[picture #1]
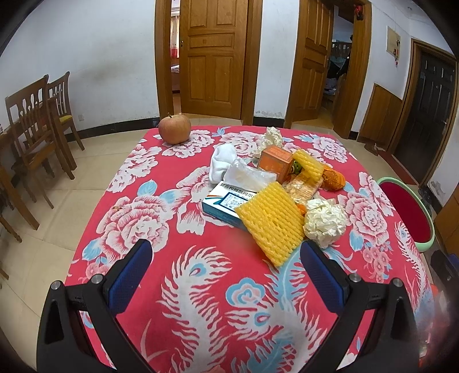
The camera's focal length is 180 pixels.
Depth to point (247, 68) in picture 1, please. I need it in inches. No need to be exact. 57 inches
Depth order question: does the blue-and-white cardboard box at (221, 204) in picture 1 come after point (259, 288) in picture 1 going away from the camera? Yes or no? Yes
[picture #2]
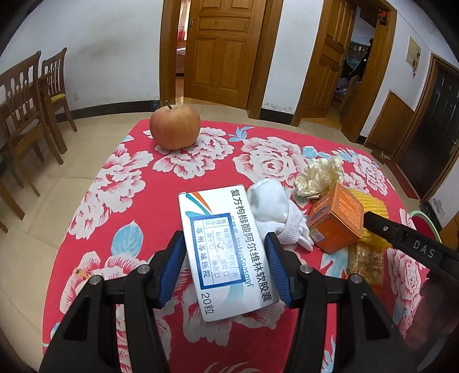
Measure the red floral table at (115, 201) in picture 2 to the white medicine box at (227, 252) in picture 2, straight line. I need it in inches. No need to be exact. 6 inches
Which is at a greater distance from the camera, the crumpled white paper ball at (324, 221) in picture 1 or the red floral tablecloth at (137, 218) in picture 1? The red floral tablecloth
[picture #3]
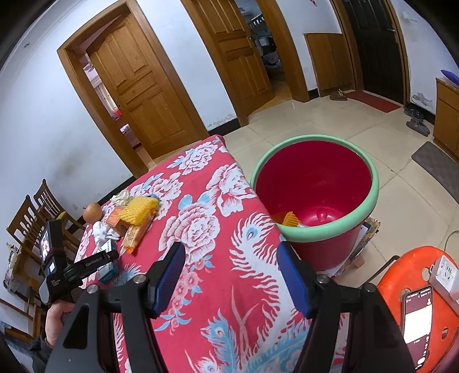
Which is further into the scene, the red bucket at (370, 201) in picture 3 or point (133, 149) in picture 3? Point (133, 149) in picture 3
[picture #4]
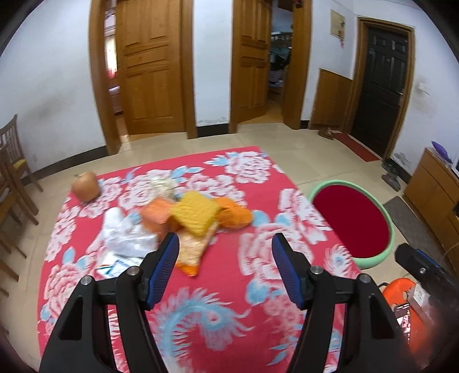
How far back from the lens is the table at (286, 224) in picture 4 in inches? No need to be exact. 11 inches
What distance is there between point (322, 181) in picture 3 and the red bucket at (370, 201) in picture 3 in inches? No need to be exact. 9 inches
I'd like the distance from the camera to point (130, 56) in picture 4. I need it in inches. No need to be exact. 50 inches
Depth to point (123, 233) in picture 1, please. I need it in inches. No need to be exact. 8 inches
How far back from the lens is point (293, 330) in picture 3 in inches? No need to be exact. 5 inches
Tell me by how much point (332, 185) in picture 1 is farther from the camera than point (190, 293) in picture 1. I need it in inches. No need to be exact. 4 inches
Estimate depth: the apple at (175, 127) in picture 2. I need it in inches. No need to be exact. 8 inches
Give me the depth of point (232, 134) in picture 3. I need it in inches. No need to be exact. 70 inches
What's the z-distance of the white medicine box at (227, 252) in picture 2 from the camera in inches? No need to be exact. 4 inches
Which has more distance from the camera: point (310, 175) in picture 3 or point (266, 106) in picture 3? Point (266, 106) in picture 3
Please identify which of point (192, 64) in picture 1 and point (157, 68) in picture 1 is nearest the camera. Point (157, 68) in picture 1
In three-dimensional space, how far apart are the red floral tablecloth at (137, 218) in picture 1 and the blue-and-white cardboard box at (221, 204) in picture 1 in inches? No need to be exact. 5 inches
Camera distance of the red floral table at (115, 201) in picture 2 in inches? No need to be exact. 7 inches
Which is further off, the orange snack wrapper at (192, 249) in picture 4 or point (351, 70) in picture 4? Point (351, 70) in picture 4
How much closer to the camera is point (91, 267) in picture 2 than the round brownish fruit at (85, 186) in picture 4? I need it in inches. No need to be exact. 7 inches
